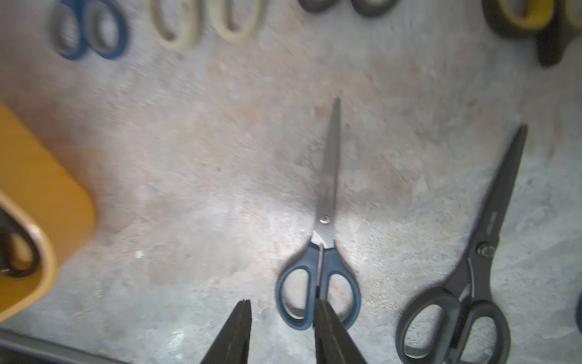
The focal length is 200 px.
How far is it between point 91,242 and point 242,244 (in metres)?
0.159

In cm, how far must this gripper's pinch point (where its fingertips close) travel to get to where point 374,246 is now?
9.1

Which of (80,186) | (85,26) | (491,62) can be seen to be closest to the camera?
(491,62)

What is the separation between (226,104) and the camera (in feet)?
0.500

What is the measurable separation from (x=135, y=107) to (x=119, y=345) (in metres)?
0.242

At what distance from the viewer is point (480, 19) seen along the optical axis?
0.385ft

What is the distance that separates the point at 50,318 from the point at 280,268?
0.962 feet

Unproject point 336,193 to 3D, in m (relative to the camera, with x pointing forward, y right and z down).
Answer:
(0.152, 0.039, 0.003)

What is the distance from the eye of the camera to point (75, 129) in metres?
0.179

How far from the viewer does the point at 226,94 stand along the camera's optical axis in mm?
151

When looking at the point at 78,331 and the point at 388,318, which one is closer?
the point at 388,318

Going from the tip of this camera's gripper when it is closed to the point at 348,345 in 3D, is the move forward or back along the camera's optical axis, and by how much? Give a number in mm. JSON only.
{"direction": "back", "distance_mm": 29}

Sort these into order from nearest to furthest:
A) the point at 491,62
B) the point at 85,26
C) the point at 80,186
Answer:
the point at 491,62
the point at 85,26
the point at 80,186

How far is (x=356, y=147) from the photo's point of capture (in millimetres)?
143

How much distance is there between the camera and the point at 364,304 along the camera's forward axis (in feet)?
0.543

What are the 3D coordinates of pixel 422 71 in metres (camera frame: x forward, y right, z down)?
(0.127, 0.087, -0.068)

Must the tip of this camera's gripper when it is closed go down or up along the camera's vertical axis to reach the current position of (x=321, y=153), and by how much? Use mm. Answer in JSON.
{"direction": "up", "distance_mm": 74}

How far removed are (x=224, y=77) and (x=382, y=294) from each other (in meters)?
0.196

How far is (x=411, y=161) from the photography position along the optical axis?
138 mm

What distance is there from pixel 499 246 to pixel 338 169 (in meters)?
0.120

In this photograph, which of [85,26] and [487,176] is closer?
[487,176]

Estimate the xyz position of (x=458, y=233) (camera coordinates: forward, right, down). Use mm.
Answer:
(143, 122, 28)

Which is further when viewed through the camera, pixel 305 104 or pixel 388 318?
pixel 388 318

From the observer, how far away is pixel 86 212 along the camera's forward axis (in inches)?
7.20

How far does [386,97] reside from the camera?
0.438 ft

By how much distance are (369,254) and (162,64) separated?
0.207 meters

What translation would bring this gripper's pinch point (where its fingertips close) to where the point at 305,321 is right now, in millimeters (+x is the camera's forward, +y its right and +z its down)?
(77, 17, 54)
